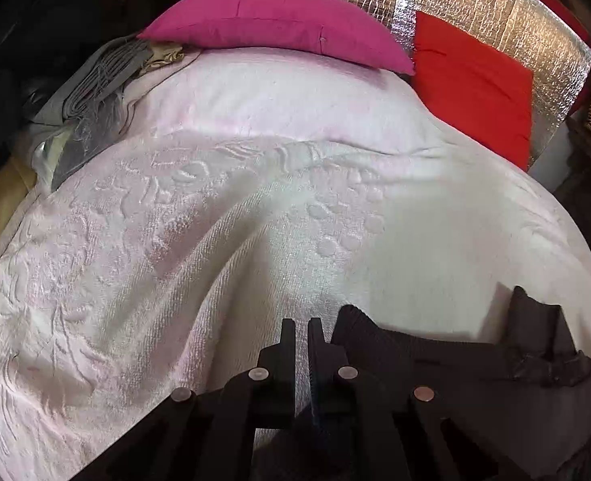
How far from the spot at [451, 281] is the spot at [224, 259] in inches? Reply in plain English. The distance of the spot at [224, 259] from the spot at [451, 281] is about 6.9 in.
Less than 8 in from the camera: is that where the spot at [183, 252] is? yep
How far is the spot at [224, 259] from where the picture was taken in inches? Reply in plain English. From where the picture was taken, the spot at [224, 259] is about 6.1 in away.
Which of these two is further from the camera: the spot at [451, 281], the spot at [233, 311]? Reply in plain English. From the camera's viewpoint, the farther of the spot at [451, 281] and the spot at [233, 311] is the spot at [451, 281].
